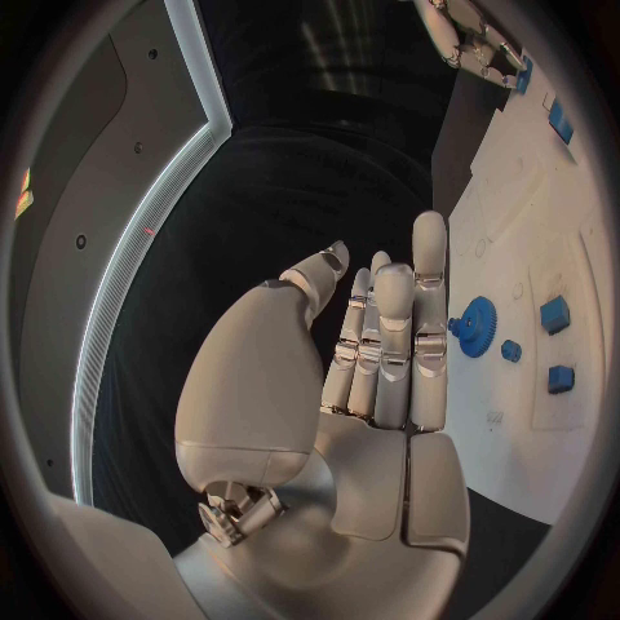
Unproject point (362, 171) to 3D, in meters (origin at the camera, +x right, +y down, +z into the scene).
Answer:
(0.261, -0.588, 0.784)

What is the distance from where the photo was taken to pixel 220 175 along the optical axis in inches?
35.63

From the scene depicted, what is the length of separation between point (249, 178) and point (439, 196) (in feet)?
3.036

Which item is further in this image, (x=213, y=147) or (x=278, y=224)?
(x=213, y=147)

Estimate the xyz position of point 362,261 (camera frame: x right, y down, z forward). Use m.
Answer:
(0.192, -0.155, 0.649)

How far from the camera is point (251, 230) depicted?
74.0 cm

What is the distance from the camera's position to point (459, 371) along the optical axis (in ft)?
0.632

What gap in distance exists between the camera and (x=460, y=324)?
0.185 metres

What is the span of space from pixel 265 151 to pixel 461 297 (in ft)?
3.850

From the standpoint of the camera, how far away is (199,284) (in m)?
0.696

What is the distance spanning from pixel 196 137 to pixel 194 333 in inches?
45.98

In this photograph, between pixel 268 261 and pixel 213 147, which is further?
pixel 213 147

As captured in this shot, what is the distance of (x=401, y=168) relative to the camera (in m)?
0.775

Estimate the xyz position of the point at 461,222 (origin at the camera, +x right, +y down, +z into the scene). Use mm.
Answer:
(312, -149, 269)

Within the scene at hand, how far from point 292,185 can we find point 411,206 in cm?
58.9

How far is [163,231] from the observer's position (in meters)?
0.847

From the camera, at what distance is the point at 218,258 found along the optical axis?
719mm

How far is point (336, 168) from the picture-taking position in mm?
800

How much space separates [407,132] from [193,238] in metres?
1.343

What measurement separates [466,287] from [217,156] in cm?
149.7
